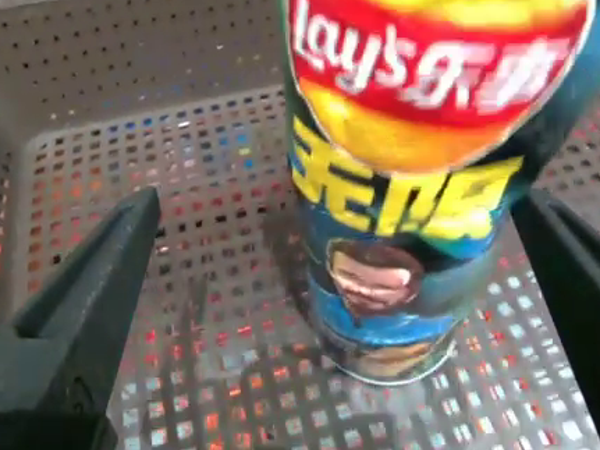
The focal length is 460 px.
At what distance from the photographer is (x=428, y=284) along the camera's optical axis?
0.130m

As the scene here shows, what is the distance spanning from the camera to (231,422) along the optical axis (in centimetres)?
20.6

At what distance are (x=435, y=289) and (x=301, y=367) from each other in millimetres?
106

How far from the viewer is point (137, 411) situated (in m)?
0.207

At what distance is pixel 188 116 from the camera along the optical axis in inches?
11.63

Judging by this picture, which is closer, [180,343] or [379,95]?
[379,95]

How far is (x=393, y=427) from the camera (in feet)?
0.671

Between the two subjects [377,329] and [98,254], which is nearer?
[98,254]

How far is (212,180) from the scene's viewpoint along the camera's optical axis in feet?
0.894

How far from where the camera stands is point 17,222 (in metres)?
0.253

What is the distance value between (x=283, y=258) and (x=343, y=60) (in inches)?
6.84

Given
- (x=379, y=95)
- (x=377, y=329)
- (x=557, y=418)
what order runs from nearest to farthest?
(x=379, y=95) → (x=377, y=329) → (x=557, y=418)

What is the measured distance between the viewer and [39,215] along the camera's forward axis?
0.257 metres

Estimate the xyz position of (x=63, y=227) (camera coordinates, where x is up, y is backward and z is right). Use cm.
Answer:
(-0.1, -25.3, -12.9)

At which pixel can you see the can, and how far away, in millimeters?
(419, 190), 100 millimeters

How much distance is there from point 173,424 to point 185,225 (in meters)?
0.102

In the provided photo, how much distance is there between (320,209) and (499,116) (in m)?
0.049

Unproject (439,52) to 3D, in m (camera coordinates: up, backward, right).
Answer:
(0.028, -0.074, 0.022)
